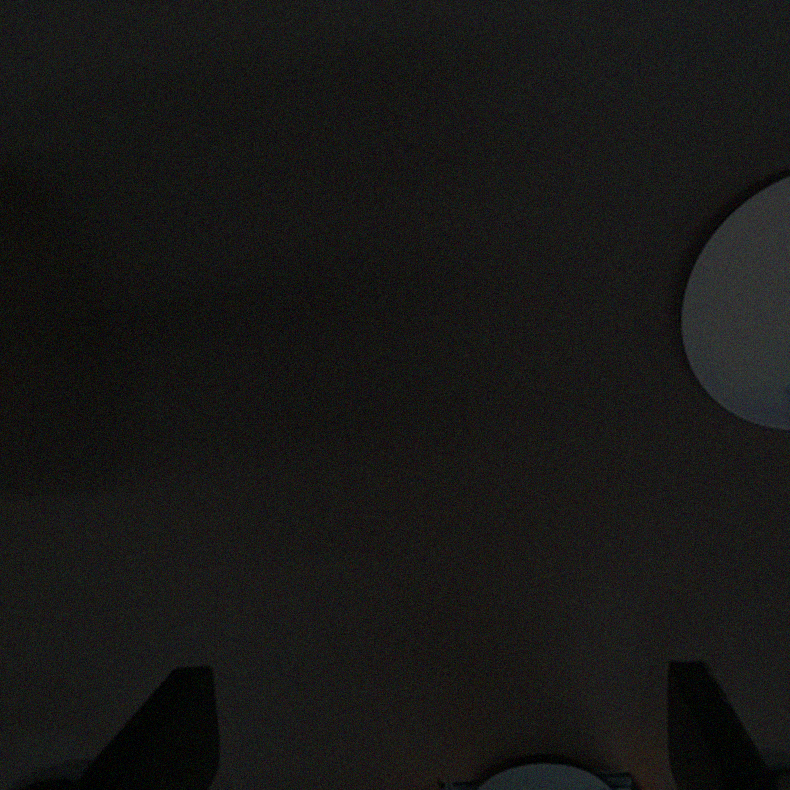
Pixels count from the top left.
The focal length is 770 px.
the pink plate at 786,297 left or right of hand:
right
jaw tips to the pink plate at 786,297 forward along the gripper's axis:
35.9 cm
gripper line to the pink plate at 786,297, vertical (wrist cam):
up: 8.6 cm
